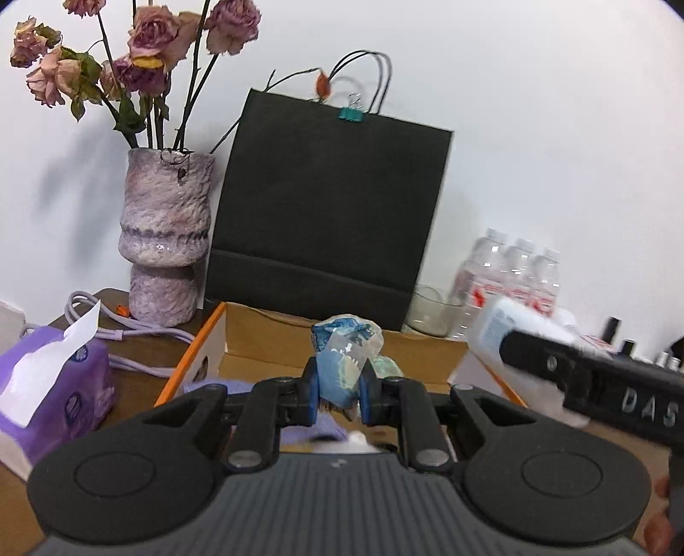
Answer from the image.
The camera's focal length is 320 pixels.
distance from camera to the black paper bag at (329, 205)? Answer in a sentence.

It's roughly 360 millimetres from the lens.

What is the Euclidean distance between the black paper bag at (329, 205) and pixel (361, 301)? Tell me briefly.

121 millimetres or so.

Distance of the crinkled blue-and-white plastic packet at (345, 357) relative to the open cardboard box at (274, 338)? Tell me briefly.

About 268 millimetres, straight-line.

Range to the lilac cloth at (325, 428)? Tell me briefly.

Looks like 237 millimetres.

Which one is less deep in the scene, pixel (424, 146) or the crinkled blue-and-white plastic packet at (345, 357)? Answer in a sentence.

The crinkled blue-and-white plastic packet at (345, 357) is closer to the camera.

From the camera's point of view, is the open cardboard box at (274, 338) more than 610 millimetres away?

no

